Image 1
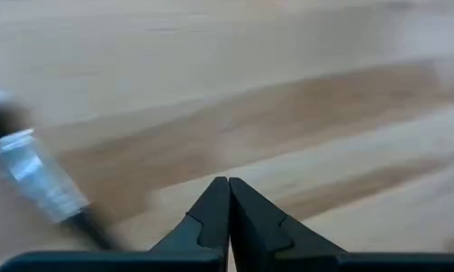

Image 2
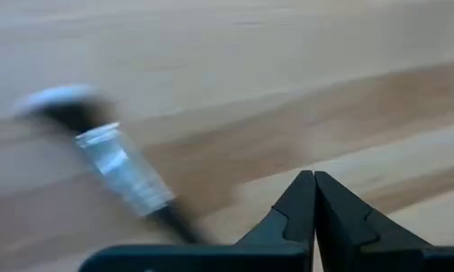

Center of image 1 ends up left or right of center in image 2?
right
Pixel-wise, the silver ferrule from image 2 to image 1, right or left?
left
